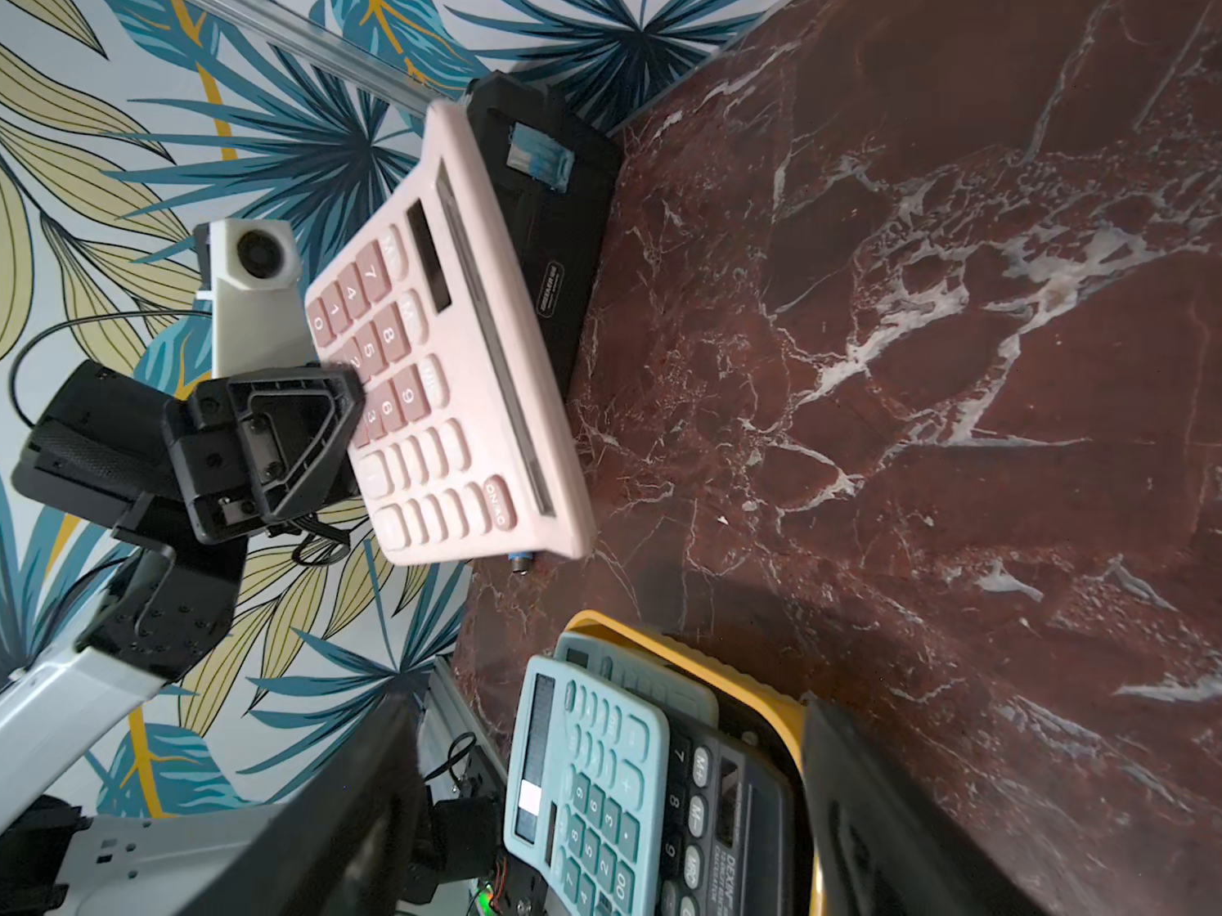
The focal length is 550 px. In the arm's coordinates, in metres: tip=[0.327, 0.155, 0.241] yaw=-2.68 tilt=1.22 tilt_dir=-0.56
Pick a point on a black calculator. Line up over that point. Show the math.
Black calculator: at (729, 805)
Going straight down, the gripper lands at: (1095, 727)
Offset right in the image ≈ -0.138 m
Offset up in the image ≈ -0.034 m
Image right, in the arm's axes = (cos(yaw), sin(yaw)) = (cos(-2.68), sin(-2.68)) = (-0.895, -0.445)
Image up, in the arm's axes = (-sin(yaw), cos(yaw)) = (0.445, -0.895)
Move = offset right × image right + offset up × image up = -0.138 × (-0.895, -0.445) + (-0.034) × (0.445, -0.895) = (0.108, 0.092) m
Goal = tip + move = (0.327, 0.155) + (0.108, 0.092) = (0.435, 0.247) m
Length of the move = √(0.108² + 0.092²) = 0.142 m
Already lined up (within 0.02 m)? 0.142 ≥ 0.02, so no
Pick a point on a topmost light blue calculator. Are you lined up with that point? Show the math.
Topmost light blue calculator: at (587, 761)
Going straight down, the gripper lands at: (1095, 727)
Offset right in the image ≈ -0.234 m
Offset up in the image ≈ -0.022 m
Image right, in the arm's axes = (cos(yaw), sin(yaw)) = (cos(-2.68), sin(-2.68)) = (-0.895, -0.445)
Image up, in the arm's axes = (-sin(yaw), cos(yaw)) = (0.445, -0.895)
Move = offset right × image right + offset up × image up = -0.234 × (-0.895, -0.445) + (-0.022) × (0.445, -0.895) = (0.200, 0.124) m
Goal = tip + move = (0.327, 0.155) + (0.200, 0.124) = (0.527, 0.279) m
Length of the move = √(0.200² + 0.124²) = 0.235 m
Lined up (within 0.02 m)? 0.235 ≥ 0.02, so no
